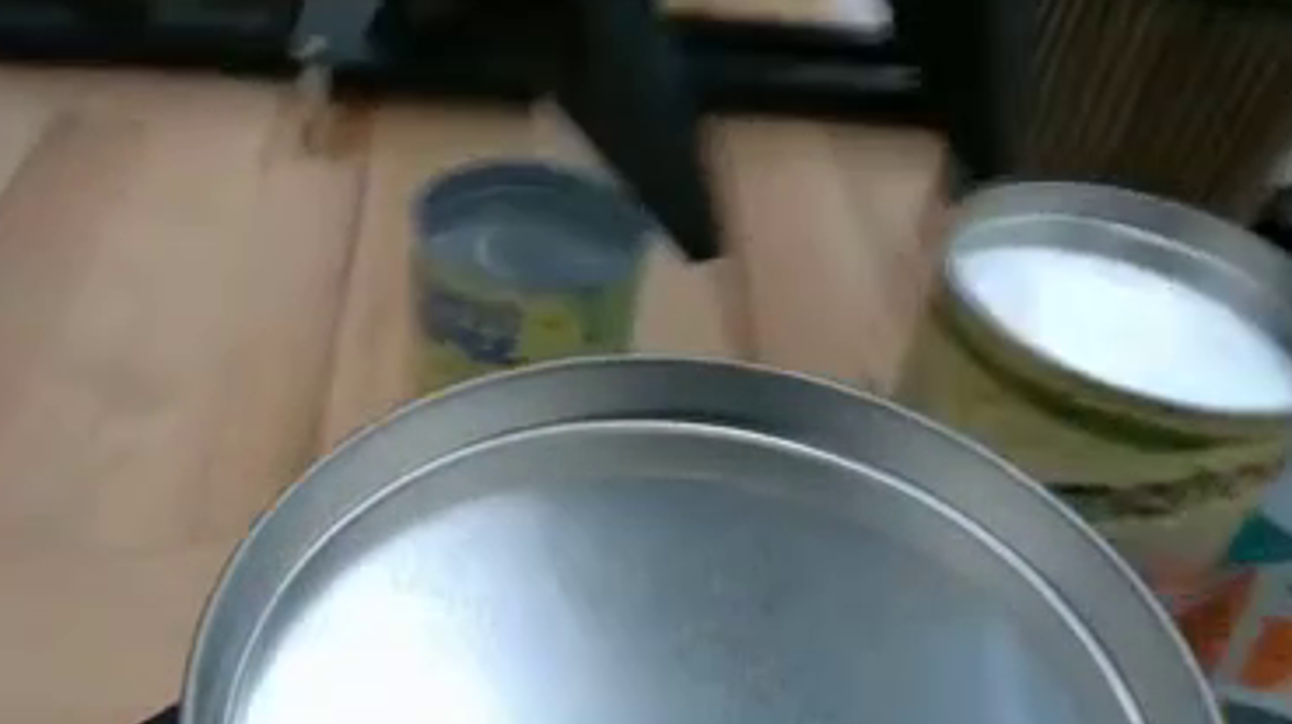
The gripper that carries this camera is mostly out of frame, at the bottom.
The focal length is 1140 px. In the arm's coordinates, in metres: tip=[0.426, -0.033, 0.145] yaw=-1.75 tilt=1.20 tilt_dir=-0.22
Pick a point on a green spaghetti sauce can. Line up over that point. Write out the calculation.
Green spaghetti sauce can: at (530, 232)
Spot straight below the gripper: (658, 697)
Offset right in the image ≈ -0.009 m
Offset up in the image ≈ 0.202 m
Image right, in the arm's axes = (cos(yaw), sin(yaw)) = (cos(-1.75), sin(-1.75)) = (-0.178, -0.984)
Image up, in the arm's axes = (-sin(yaw), cos(yaw)) = (0.984, -0.178)
Move = offset right · image right + offset up · image up = -0.009 · (-0.178, -0.984) + 0.202 · (0.984, -0.178) = (0.200, -0.027) m
New position = tip + move = (0.426, -0.033) + (0.200, -0.027) = (0.626, -0.060) m
Length of the move = √(0.200² + (-0.027)²) = 0.202 m
Lined up to begin with (within 0.02 m)? 0.202 ≥ 0.02, so no
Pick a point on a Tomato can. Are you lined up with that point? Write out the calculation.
Tomato can: at (1136, 351)
Spot straight below the gripper: (658, 697)
Offset right in the image ≈ 0.084 m
Offset up in the image ≈ 0.081 m
Image right, in the arm's axes = (cos(yaw), sin(yaw)) = (cos(-1.75), sin(-1.75)) = (-0.178, -0.984)
Image up, in the arm's axes = (-sin(yaw), cos(yaw)) = (0.984, -0.178)
Move = offset right · image right + offset up · image up = 0.084 · (-0.178, -0.984) + 0.081 · (0.984, -0.178) = (0.065, -0.097) m
New position = tip + move = (0.426, -0.033) + (0.065, -0.097) = (0.491, -0.130) m
Length of the move = √(0.065² + (-0.097)²) = 0.117 m
Lined up (within 0.02 m)? 0.117 ≥ 0.02, so no
